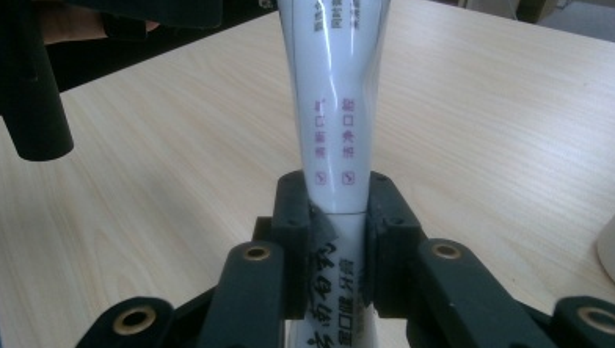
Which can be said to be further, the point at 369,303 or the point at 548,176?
the point at 548,176

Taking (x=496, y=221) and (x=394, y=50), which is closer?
(x=496, y=221)

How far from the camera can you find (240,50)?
0.43 metres

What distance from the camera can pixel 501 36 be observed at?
1.357 feet

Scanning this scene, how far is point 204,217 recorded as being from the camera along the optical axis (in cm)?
24.4

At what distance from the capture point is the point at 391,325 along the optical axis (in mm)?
182

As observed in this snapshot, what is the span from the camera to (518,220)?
22.5 cm

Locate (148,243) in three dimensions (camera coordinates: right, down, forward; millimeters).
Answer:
(-109, 48, 230)

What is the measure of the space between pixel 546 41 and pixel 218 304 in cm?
48.3

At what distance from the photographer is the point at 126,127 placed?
0.33m

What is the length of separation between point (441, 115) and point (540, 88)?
10.9 cm

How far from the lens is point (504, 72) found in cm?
35.4

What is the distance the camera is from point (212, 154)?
11.52 inches

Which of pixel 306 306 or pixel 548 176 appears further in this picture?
pixel 548 176

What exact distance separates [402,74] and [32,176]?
0.36m

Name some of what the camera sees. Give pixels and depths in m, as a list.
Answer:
- tube (333, 82): 0.075 m
- table (501, 112): 0.307 m

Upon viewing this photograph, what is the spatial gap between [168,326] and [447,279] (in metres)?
0.05

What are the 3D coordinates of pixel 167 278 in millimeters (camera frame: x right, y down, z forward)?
(-88, 65, 211)
